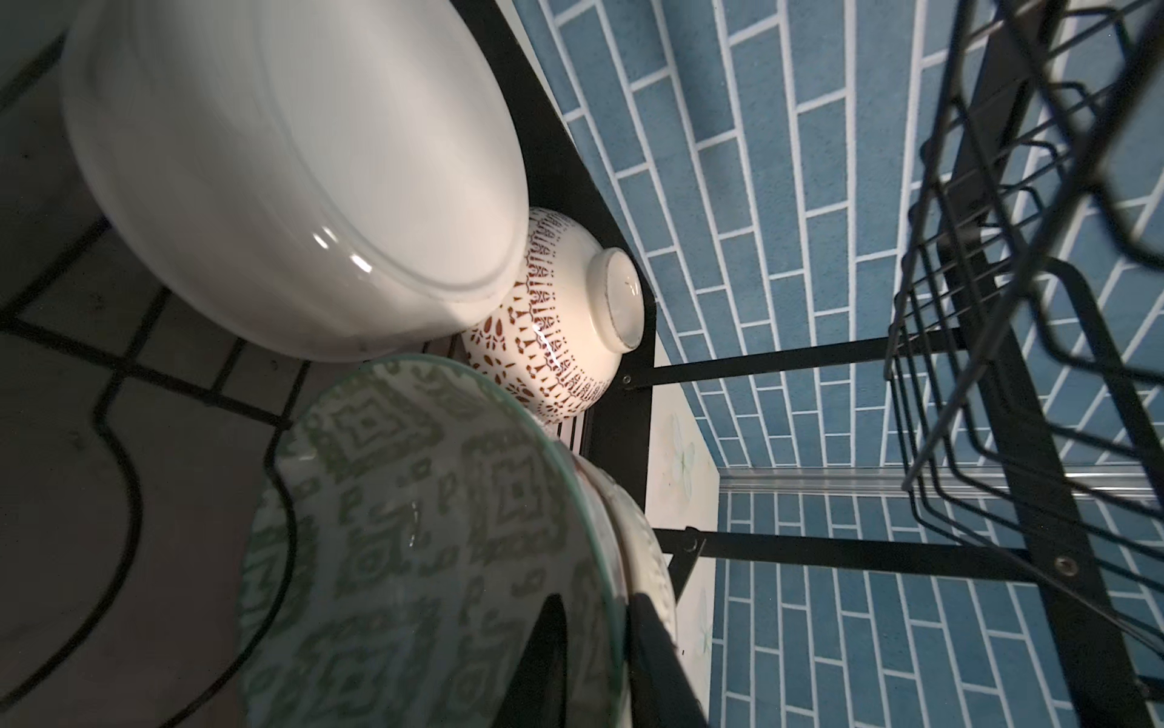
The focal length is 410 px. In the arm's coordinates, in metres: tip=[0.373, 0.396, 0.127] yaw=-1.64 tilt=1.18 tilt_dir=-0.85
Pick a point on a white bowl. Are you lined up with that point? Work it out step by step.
White bowl: pixel (296, 147)
Going straight down, the gripper lands at: (394, 583)
Gap right in the picture ≈ -0.058 m
Gap up in the picture ≈ 0.089 m
Picture right, in the arm's axes = (cos(yaw), sin(yaw)) = (cos(-1.64), sin(-1.64)) = (-0.069, -0.998)
Picture up, in the arm's axes = (-sin(yaw), cos(yaw)) = (0.998, -0.069)
Move = gap right × picture right + gap up × picture up = -0.058 × (-0.069, -0.998) + 0.089 × (0.998, -0.069) = (0.093, 0.052) m
New position = tip + move = (0.373, 0.396) + (0.093, 0.052) = (0.466, 0.448) m
Distance to move = √(0.093² + 0.052²) = 0.107 m
Lined up (within 0.02 m)? 0.107 ≥ 0.02, so no
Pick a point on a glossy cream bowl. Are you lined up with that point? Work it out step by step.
Glossy cream bowl: pixel (564, 327)
Going straight down, the gripper lands at: (394, 583)
Gap right in the picture ≈ 0.057 m
Gap up in the picture ≈ 0.093 m
Picture right, in the arm's axes = (cos(yaw), sin(yaw)) = (cos(-1.64), sin(-1.64)) = (-0.069, -0.998)
Picture up, in the arm's axes = (-sin(yaw), cos(yaw)) = (0.998, -0.069)
Move = gap right × picture right + gap up × picture up = 0.057 × (-0.069, -0.998) + 0.093 × (0.998, -0.069) = (0.089, -0.063) m
New position = tip + move = (0.373, 0.396) + (0.089, -0.063) = (0.462, 0.333) m
Distance to move = √(0.089² + (-0.063)²) = 0.109 m
Lined up (within 0.02 m)? 0.109 ≥ 0.02, so no
